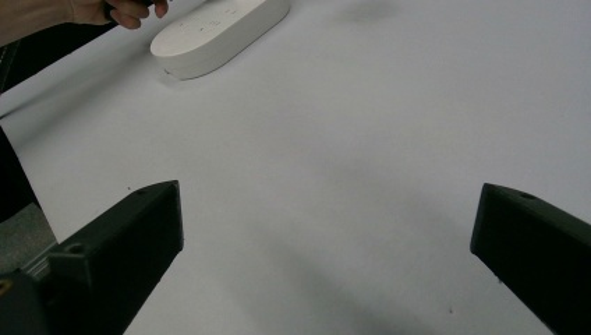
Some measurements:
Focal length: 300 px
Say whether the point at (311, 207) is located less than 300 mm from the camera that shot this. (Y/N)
Y
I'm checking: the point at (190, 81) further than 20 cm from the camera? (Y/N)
Y
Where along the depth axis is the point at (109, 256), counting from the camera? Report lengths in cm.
6.3
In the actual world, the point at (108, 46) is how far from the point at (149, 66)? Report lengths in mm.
154
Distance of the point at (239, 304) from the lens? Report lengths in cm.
15.7
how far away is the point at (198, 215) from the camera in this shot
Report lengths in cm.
20.1
